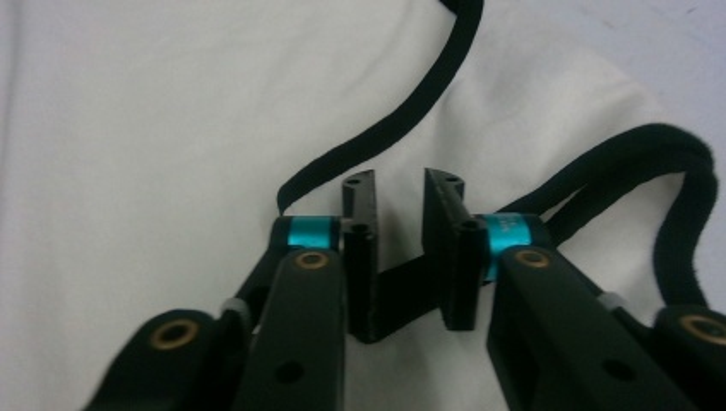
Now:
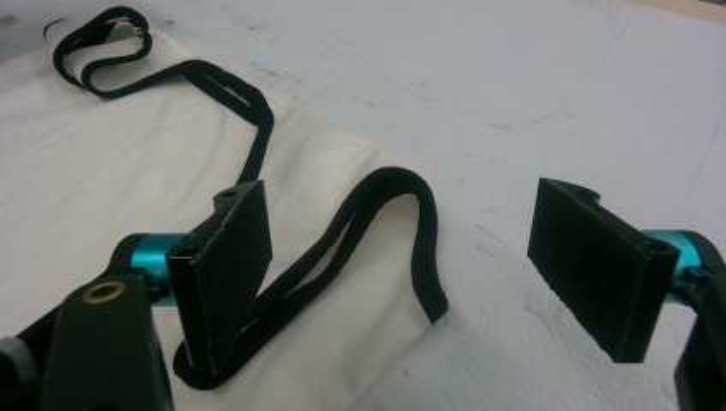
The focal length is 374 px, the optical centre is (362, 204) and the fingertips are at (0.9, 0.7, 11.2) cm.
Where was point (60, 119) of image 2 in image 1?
out of view
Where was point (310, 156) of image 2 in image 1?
[542, 75]
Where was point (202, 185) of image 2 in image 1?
[380, 74]
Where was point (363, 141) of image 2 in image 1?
[618, 73]
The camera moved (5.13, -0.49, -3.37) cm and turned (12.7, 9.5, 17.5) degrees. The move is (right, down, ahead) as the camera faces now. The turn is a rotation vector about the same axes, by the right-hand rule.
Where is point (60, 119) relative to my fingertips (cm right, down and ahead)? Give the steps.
In image 1: out of view, so can't triangulate
Depth by eye ≈ 22.8 cm
Right of the camera ≈ -18.6 cm
Down from the camera ≈ -5.3 cm
Offset = (right, down, depth) - fingertips = (-18.6, -5.3, 22.8) - (0.9, 0.7, 11.2) = (-19.5, -6.0, 11.6) cm
Would closing now pinch that exact spot? no
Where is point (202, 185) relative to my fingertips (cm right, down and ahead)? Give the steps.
In image 1: (380, 74)
Lens distortion: small
Corrected for the turn = (380, 74) rotated by (-12.7, -9.5, -17.5) degrees = (293, 169)
Disparity in x = 293 - 202 = 91 px
Pixels from centre = 293 - 362 = -69 px
Depth = (focal length · move right - pixels from centre · move ahead) / disparity = (374 · 5.13 - (-69) · (-3.37)) / 91 = (1918.62 - 232.53) / 91 = 1686.09 / 91 = 18.5 cm
Right of the camera = (x - centre x) · depth / focal length = (202 - 362) · 18.5 / 374 = -7.9 cm
Down from the camera = (y - centre y) · depth / focal length = (185 - 204) · 18.5 / 374 = -0.9 cm
Offset = (right, down, depth) - fingertips = (-7.9, -0.9, 18.5) - (0.9, 0.7, 11.2) = (-8.8, -1.6, 7.3) cm
Would closing now pinch that exact spot? no
